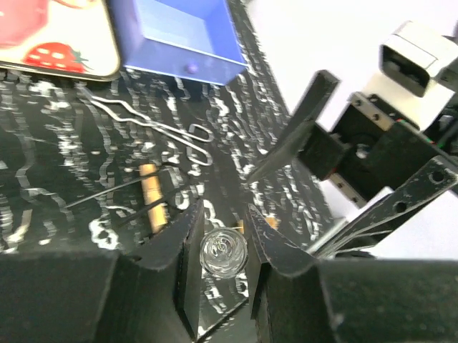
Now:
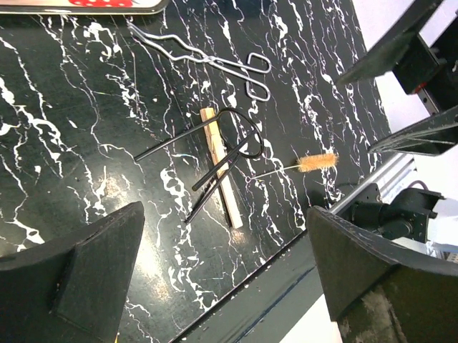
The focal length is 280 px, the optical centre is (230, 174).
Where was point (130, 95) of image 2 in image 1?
[69, 145]
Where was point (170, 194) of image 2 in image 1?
[98, 246]
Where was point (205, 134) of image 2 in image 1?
[142, 190]
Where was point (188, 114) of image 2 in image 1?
[127, 169]
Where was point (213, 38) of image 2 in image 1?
[159, 109]
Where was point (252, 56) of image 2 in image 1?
[195, 127]
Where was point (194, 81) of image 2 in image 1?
[135, 141]
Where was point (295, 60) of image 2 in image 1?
[234, 135]
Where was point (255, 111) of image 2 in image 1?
[196, 173]
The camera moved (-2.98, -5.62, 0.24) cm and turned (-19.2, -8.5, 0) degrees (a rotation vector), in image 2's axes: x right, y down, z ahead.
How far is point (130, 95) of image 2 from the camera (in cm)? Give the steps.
Same point in image 1: (69, 145)
Lens distortion: small
With the camera's turn undone = (69, 145) rotated by (19.2, 8.5, 0) degrees = (109, 49)
Parallax in y = 49 - 95 = -46 px
Pixels from centre = 49 - 174 = -125 px
Depth = (focal length · move down - pixels from centre · move ahead) / parallax = (280 · (-5.62) - (-125) · 0.24) / (-46) = (-1573.6 - (-30)) / (-46) = -1543.6 / (-46) = 33.6 cm
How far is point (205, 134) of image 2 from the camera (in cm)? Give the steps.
Same point in image 1: (142, 190)
Lens distortion: small
With the camera's turn undone = (142, 190) rotated by (19.2, 8.5, 0) degrees = (184, 95)
Parallax in y = 95 - 134 = -39 px
Pixels from centre = 95 - 174 = -79 px
Depth = (focal length · move down - pixels from centre · move ahead) / parallax = (280 · (-5.62) - (-79) · 0.24) / (-39) = (-1573.6 - (-18.96)) / (-39) = -1554.64 / (-39) = 39.9 cm
